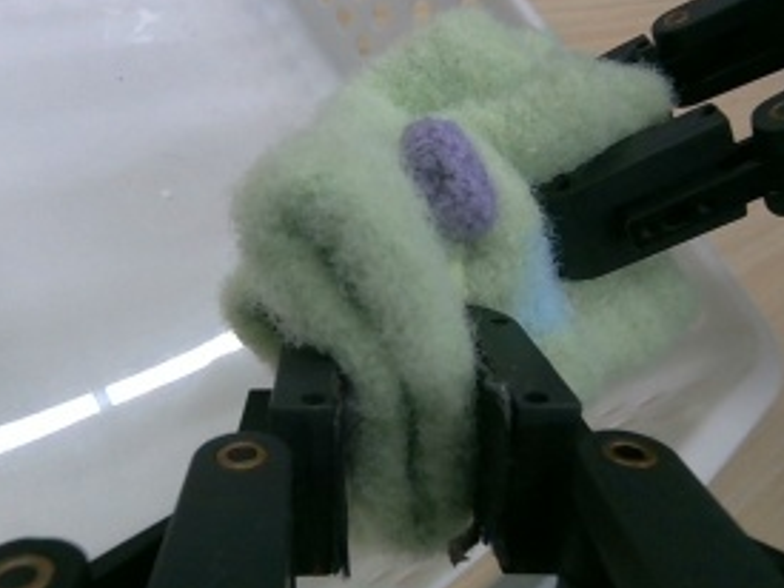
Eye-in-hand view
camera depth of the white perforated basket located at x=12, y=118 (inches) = 8.0
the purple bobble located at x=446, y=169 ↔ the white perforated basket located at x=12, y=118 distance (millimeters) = 176
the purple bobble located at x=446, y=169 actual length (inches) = 0.7
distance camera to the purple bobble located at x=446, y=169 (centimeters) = 8.4
